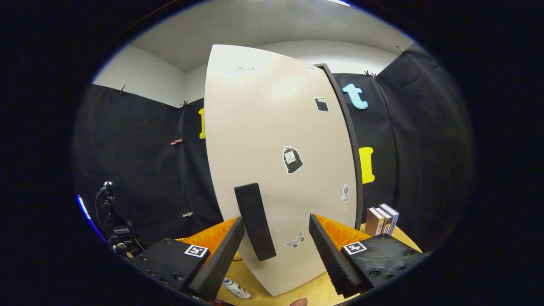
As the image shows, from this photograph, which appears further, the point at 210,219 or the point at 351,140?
the point at 210,219

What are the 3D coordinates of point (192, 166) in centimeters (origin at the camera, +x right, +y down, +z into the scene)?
(-69.3, 10.3, 103.0)

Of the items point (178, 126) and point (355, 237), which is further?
point (178, 126)

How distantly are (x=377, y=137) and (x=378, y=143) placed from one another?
0.199 feet

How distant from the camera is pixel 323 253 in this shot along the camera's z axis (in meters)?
0.082

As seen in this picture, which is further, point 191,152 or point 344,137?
point 191,152

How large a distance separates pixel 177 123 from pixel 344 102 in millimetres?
1344

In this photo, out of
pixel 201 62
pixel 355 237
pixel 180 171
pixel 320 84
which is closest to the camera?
pixel 355 237

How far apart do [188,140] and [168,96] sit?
74.4cm

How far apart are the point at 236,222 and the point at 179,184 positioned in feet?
3.922

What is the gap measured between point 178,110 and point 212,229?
1.451 m

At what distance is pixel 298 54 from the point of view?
1.016 metres

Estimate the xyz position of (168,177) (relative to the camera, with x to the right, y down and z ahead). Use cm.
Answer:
(-91.6, 21.3, 92.0)

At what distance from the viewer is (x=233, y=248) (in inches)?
3.75

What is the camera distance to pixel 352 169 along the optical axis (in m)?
0.335

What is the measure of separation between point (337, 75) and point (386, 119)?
598 mm

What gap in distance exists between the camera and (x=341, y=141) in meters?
0.317

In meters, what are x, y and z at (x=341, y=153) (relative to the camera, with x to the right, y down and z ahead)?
(0.172, -0.008, 0.310)

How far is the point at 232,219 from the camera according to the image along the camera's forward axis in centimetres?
13.6

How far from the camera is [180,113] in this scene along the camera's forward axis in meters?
1.060

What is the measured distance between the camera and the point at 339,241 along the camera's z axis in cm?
8.0

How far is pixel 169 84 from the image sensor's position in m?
1.097

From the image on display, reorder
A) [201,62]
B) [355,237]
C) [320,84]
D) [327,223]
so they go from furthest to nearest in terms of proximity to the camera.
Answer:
1. [201,62]
2. [320,84]
3. [327,223]
4. [355,237]
